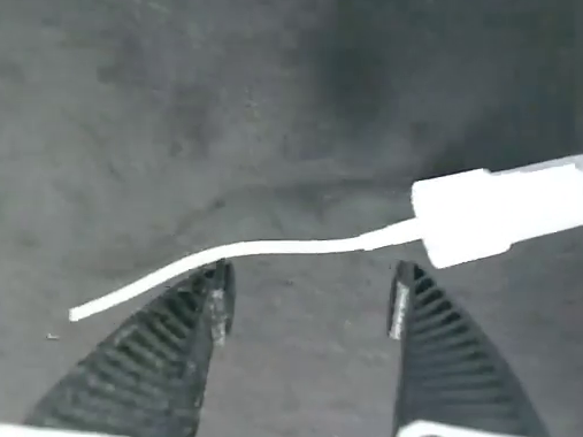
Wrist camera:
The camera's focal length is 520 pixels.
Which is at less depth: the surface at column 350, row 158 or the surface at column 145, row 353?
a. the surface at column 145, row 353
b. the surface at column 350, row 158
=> a
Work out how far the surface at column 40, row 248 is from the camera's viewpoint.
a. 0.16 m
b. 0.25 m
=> a
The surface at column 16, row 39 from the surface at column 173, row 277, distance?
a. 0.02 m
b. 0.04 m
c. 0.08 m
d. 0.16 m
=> c
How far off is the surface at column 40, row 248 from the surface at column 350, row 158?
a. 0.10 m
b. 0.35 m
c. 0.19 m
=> a
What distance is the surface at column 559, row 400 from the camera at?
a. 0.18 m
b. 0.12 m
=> a
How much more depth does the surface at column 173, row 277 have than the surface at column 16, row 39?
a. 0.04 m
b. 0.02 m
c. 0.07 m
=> a
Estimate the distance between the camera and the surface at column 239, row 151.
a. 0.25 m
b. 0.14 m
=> b
